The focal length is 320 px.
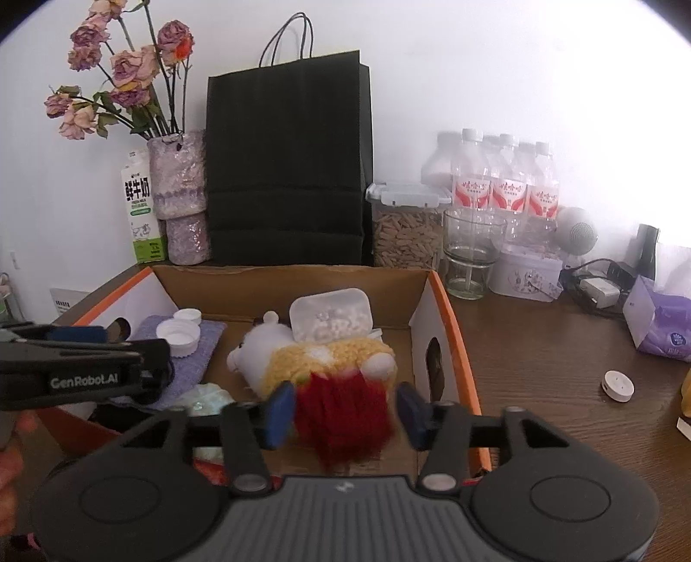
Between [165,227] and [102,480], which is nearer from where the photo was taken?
[102,480]

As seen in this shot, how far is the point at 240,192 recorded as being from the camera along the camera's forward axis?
0.455 meters

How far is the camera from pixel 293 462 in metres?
0.202

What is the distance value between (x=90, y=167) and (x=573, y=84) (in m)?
1.102

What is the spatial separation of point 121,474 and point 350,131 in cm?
42.2

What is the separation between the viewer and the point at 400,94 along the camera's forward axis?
42.8 cm

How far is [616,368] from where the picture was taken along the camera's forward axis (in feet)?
0.878

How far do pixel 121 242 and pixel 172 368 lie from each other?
0.676 metres

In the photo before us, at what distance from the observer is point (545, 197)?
16.22 inches

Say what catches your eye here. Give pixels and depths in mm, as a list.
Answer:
- sheep plush toy (311, 357): 211 mm
- worktop (540, 346): 315 mm

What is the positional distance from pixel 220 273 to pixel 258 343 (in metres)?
0.133

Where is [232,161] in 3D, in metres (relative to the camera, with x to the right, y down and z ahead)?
(-0.176, -0.230, 0.433)

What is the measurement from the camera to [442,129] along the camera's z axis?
0.444m

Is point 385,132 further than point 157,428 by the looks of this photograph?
Yes

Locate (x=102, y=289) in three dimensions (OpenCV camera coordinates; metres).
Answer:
(-0.446, -0.041, 0.463)

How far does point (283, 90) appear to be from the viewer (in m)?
0.371

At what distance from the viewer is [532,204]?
42.3cm

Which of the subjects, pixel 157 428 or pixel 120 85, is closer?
pixel 157 428
